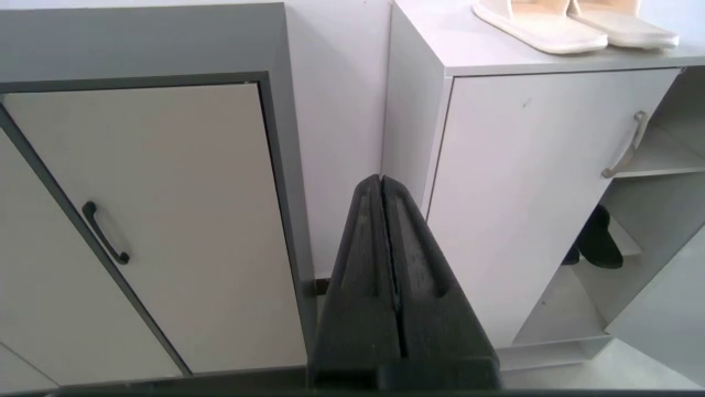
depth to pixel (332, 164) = 62.9 cm
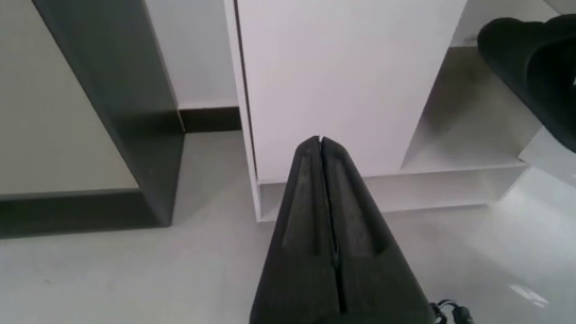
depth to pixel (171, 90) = 64.7 cm
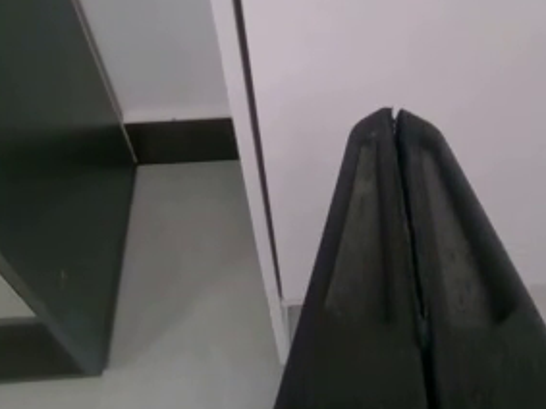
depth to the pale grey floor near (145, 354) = 57.8 cm
